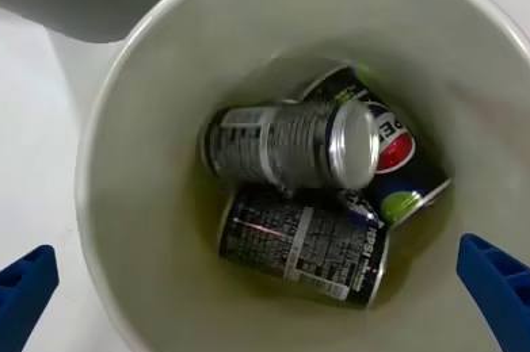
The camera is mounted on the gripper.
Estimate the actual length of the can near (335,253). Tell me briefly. The span of the can near (335,253) along its longest direction is 10.5 cm.
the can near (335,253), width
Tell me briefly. The can near (335,253) has a width of 5.0 cm.
